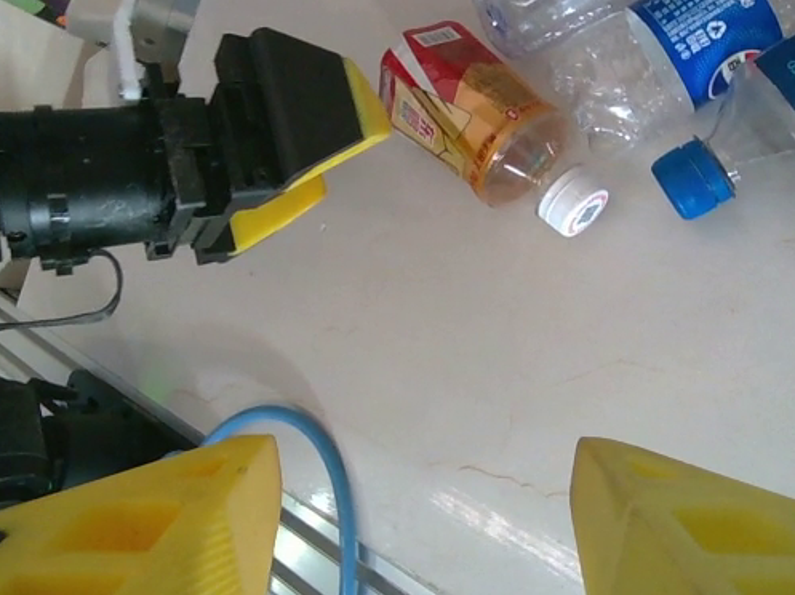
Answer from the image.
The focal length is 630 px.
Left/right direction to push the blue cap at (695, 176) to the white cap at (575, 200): left.
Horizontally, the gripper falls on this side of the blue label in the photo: left
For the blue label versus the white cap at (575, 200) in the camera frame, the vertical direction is up.
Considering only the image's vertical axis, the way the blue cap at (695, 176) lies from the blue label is down.
